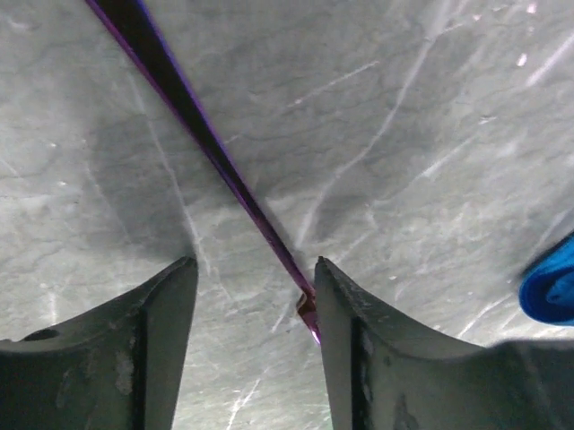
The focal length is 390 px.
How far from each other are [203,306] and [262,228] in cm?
5.1

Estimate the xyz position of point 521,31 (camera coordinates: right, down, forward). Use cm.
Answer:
(7.0, -5.5, 11.9)

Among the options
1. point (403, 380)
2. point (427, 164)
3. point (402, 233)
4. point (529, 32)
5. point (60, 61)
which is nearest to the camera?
point (403, 380)

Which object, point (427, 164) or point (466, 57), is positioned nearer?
point (466, 57)

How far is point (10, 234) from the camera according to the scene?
12.1 centimetres

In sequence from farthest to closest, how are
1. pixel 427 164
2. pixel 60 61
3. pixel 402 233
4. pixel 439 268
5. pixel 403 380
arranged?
pixel 439 268, pixel 402 233, pixel 427 164, pixel 60 61, pixel 403 380

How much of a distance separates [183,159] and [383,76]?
0.215ft

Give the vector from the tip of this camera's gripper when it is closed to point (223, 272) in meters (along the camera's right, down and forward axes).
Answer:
(-0.013, 0.005, 0.009)

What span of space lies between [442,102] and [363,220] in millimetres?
53

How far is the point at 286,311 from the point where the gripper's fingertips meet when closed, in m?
0.050

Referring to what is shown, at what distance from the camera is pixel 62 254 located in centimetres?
13.2

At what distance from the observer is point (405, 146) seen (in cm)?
13.7

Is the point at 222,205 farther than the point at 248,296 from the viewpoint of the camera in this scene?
No

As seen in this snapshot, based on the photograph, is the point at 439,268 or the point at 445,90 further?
the point at 439,268

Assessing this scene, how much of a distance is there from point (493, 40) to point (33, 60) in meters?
0.127

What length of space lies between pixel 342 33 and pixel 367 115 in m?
0.028

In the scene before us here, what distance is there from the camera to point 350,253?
0.170 meters

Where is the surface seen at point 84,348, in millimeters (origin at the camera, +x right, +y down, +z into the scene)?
(-33, 22, 62)

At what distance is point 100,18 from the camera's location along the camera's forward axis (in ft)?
0.289

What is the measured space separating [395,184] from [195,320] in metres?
0.105

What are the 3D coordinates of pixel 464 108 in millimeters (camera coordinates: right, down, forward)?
(59, -36, 132)

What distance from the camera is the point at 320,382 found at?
25.1 cm

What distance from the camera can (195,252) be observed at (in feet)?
0.481

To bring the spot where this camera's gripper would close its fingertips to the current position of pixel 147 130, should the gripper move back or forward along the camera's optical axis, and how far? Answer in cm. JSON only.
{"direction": "back", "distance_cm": 3.9}

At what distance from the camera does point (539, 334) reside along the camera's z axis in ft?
0.931

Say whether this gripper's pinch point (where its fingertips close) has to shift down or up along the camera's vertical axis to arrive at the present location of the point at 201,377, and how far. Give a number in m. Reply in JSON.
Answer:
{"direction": "down", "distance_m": 0.072}

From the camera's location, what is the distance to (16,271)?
0.431 feet
